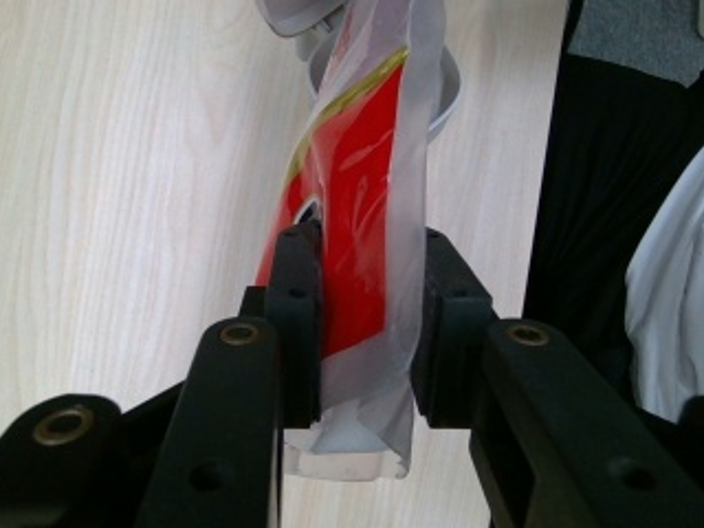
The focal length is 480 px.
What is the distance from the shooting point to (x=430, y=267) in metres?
0.096

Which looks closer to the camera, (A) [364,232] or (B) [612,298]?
(A) [364,232]

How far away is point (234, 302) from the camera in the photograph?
13.67 inches

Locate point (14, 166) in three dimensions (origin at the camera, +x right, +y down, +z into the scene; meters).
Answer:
(-0.258, -0.075, 0.349)

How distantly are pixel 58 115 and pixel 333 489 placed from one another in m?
0.347

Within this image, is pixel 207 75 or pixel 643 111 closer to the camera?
pixel 207 75

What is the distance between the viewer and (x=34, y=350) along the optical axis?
13.43 inches

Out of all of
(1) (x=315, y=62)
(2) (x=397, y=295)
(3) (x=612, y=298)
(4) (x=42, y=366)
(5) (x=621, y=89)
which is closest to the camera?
(2) (x=397, y=295)

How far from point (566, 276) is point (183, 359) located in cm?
33.5

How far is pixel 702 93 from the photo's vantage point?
480mm

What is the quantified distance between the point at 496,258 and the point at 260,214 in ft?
0.575

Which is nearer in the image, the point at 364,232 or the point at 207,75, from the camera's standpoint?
the point at 364,232

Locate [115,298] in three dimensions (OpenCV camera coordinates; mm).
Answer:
(-176, 25, 345)

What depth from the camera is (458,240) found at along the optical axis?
35.3 cm

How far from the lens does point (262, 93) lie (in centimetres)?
35.7

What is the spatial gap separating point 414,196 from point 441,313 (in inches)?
0.89

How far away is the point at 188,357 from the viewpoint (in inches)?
13.56

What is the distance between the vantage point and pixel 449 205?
1.166 ft

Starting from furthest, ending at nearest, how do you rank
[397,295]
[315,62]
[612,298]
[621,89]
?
[621,89] > [612,298] > [315,62] > [397,295]

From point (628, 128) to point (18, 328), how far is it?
0.530m

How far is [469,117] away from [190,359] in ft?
0.896

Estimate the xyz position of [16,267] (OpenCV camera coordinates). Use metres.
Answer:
(-0.253, 0.003, 0.345)

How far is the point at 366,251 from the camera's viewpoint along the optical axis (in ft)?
0.301
